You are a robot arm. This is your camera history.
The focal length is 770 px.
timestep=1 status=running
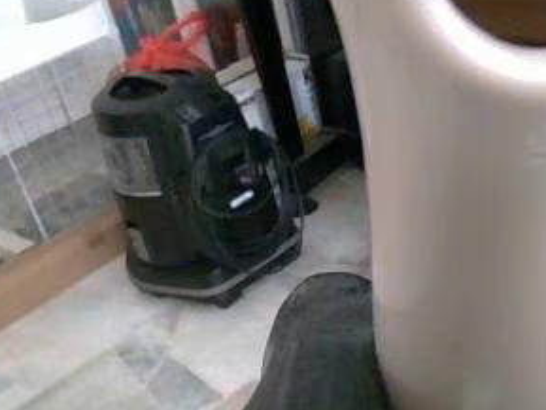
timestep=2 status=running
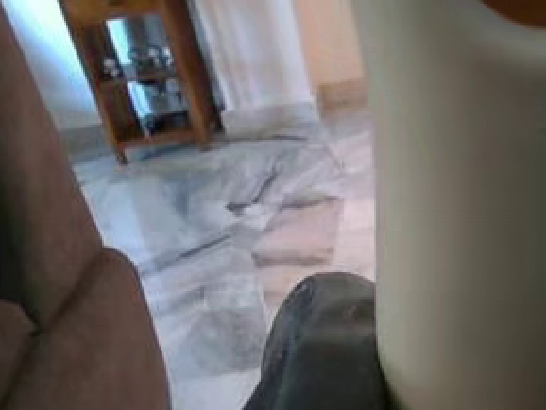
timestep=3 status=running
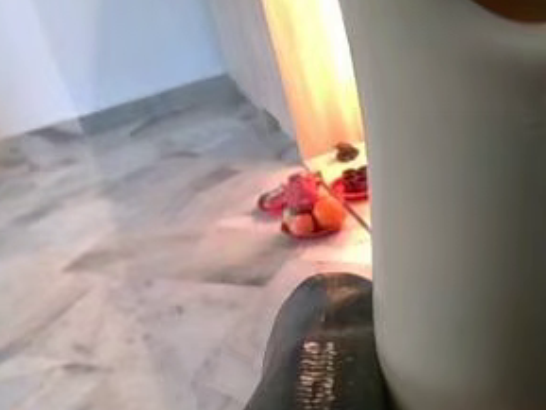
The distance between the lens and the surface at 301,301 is 0.09 metres.
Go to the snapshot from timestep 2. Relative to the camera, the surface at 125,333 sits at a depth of 0.99 metres.
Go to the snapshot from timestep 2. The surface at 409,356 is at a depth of 0.07 metres.
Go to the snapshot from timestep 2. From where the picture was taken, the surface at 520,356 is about 0.06 metres away.
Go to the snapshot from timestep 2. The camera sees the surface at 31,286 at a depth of 0.89 metres.
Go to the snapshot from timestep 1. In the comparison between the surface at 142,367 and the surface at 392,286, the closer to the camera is the surface at 392,286.
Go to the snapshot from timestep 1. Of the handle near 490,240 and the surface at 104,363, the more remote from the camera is the surface at 104,363.
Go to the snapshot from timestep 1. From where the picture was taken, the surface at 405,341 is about 0.07 metres away.
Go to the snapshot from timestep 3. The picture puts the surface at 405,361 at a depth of 0.07 metres.
